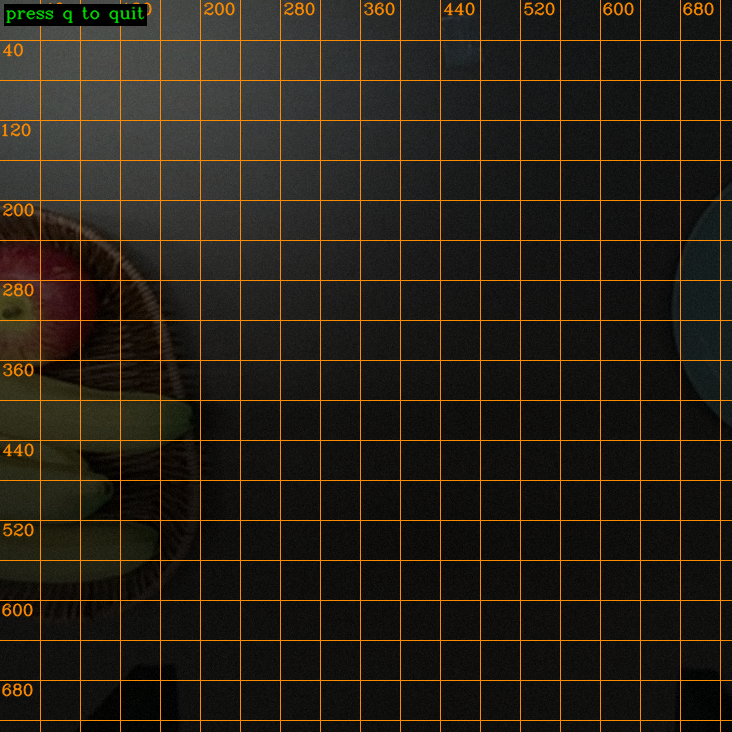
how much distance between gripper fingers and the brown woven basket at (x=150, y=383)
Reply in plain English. I'd put it at 0.427 metres.
